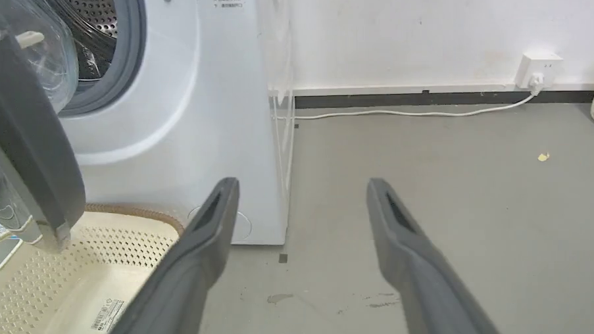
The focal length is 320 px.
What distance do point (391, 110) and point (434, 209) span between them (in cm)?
38.5

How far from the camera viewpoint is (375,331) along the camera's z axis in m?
0.515

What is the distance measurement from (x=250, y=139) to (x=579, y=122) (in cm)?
98.6

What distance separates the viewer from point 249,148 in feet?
1.495

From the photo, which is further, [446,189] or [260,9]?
[446,189]

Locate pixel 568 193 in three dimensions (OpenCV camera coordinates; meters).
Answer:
(0.610, 0.060, 0.707)

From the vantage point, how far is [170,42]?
0.379 m

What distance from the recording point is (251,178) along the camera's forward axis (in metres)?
0.493

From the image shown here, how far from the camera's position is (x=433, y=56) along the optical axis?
89.5 cm

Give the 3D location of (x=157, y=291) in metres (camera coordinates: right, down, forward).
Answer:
(-0.031, 0.027, 0.069)

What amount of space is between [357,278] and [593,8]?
3.032 feet

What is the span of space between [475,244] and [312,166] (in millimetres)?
398

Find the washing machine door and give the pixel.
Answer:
[6,98]

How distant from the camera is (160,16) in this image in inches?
14.16

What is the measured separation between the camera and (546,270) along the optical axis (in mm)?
575

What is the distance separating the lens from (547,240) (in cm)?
62.2

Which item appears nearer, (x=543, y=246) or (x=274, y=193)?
(x=274, y=193)

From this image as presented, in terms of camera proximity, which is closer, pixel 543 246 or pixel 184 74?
pixel 184 74
